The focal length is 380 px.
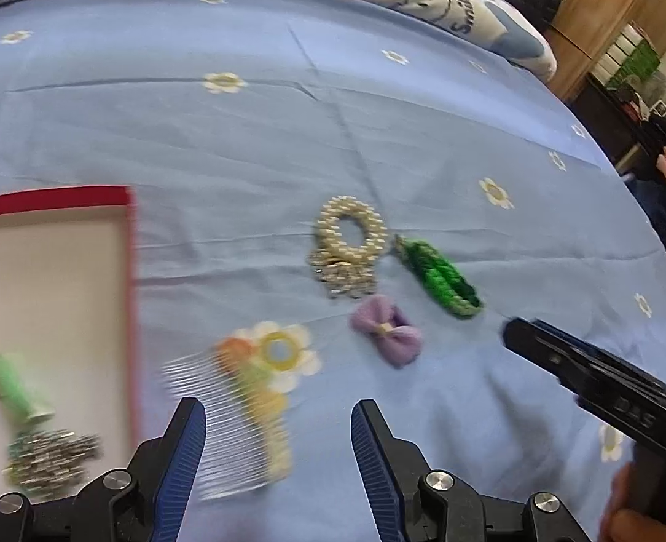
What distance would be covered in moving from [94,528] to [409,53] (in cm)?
74.4

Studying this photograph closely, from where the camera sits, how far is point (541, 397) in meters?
0.27

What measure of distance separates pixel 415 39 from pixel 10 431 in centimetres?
87.3

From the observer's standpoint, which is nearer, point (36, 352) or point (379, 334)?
point (36, 352)

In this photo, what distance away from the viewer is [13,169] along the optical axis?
21.9 centimetres

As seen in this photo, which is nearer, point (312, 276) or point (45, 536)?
point (45, 536)

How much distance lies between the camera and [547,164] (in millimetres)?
567

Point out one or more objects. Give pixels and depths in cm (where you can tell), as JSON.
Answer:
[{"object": "purple bow", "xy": [388, 330], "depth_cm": 24.1}, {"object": "pearl ring", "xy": [349, 231]}, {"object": "blue bedsheet", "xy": [235, 154], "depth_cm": 30.4}, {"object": "green braided band", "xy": [443, 277]}, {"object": "clear hair comb", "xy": [247, 430]}, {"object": "red tray", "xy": [126, 303]}]

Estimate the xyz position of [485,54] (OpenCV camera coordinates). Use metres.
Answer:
(0.402, -0.553, 0.800)

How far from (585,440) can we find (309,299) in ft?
0.91

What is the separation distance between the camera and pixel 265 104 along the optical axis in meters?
0.36

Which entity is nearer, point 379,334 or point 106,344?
point 106,344

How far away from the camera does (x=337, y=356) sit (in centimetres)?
23.1

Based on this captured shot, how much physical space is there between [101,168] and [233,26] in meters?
0.35

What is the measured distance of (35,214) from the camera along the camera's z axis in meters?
0.20

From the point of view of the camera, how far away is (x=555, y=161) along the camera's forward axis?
597mm

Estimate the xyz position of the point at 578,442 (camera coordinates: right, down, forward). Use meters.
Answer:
(0.223, 0.139, 0.257)

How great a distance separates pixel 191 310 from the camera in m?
0.22
